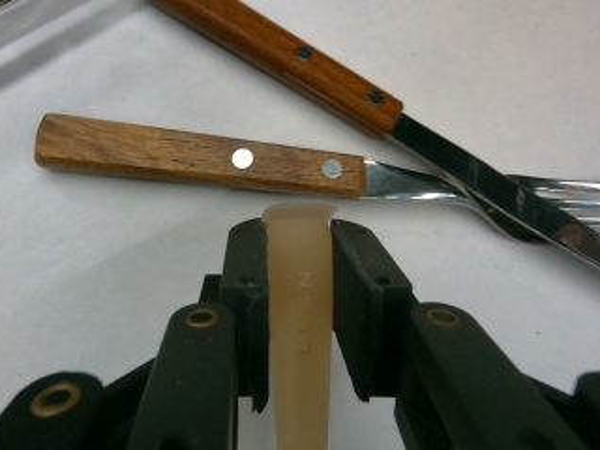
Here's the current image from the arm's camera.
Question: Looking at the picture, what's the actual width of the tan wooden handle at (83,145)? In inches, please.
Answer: 0.5 inches

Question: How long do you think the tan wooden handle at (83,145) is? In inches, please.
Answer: 3.8 inches

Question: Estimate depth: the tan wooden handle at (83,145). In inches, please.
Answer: 4.7 inches

